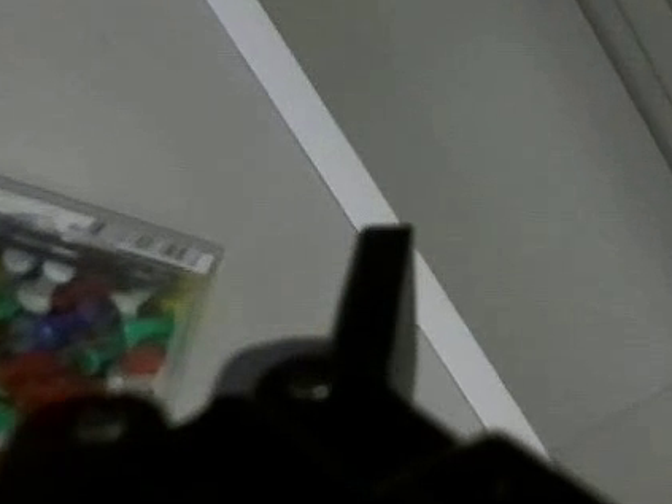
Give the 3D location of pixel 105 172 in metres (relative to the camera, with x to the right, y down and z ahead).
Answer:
(-0.053, -0.019, 0.285)

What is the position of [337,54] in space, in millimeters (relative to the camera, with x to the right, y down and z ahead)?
(1, -69, 405)

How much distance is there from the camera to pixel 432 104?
16.11 inches

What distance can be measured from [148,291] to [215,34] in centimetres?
6.2

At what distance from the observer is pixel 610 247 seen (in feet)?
1.386

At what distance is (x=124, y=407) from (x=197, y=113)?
0.169m

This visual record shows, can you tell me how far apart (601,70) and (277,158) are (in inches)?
6.46

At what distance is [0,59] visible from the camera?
27.7cm

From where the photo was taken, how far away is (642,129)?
1.329ft

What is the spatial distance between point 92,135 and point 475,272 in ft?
0.619

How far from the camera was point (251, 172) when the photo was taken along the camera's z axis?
0.282 m

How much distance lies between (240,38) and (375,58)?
0.136m

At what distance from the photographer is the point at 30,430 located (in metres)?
0.114

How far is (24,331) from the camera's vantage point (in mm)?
287

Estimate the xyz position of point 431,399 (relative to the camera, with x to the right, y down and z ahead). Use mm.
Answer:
(25, 37, 300)

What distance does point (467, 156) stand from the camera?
0.415 meters

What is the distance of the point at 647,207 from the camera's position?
16.35 inches
